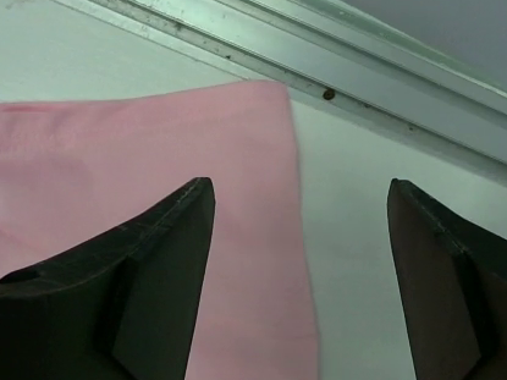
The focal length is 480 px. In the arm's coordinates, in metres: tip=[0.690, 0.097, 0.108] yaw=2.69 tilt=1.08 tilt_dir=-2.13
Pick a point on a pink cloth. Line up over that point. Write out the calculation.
Pink cloth: at (49, 175)
Going straight down, the gripper lands at: (265, 203)
Gap right in the image ~ -0.105 m
Gap up in the image ~ 0.012 m
Image right, in the arm's axes = (cos(yaw), sin(yaw)) = (cos(2.69), sin(2.69)) = (-0.900, 0.436)
Image up, in the arm's axes = (-sin(yaw), cos(yaw)) = (-0.436, -0.900)
Move = gap right * image right + gap up * image up = -0.105 * (-0.900, 0.436) + 0.012 * (-0.436, -0.900) = (0.089, -0.057) m
Goal = tip + move = (0.690, 0.097) + (0.089, -0.057) = (0.779, 0.040) m
Distance to move = sqrt(0.089**2 + (-0.057)**2) = 0.106 m
Lined up to begin with (within 0.02 m)? 0.106 >= 0.02, so no
